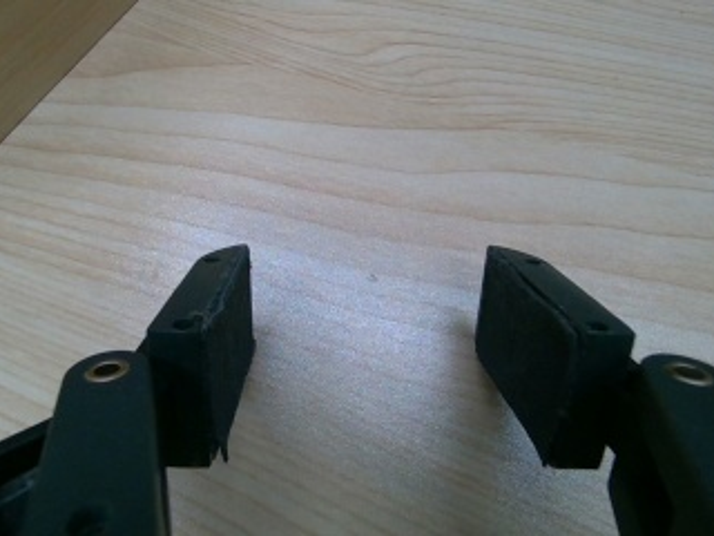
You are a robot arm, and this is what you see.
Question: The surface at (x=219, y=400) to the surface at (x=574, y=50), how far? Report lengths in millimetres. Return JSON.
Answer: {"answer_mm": 159}

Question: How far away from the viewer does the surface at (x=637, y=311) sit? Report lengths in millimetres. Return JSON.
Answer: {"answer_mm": 117}

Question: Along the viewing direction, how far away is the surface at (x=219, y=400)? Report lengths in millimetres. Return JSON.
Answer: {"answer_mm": 72}

